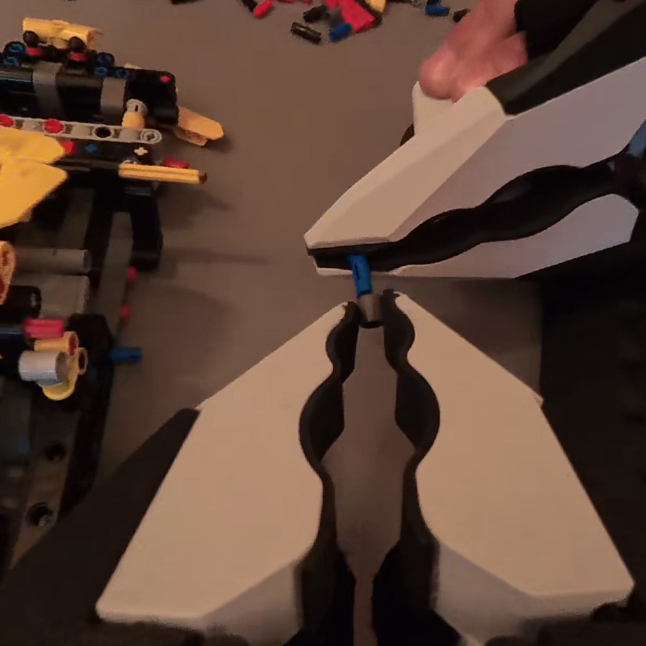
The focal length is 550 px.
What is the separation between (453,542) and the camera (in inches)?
2.69

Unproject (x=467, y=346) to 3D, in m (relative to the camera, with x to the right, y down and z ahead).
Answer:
(0.030, 0.005, 0.109)

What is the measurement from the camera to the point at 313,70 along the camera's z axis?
0.957 ft

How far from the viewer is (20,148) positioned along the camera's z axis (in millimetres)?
147

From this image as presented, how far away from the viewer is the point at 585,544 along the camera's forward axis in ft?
0.22

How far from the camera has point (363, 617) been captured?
151 millimetres

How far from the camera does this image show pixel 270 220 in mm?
232

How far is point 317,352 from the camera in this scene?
0.11m

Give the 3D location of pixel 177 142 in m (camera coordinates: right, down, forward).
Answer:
(-0.060, -0.077, 0.251)

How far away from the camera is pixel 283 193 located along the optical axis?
0.24 m

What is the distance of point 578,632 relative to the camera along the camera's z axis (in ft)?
0.19
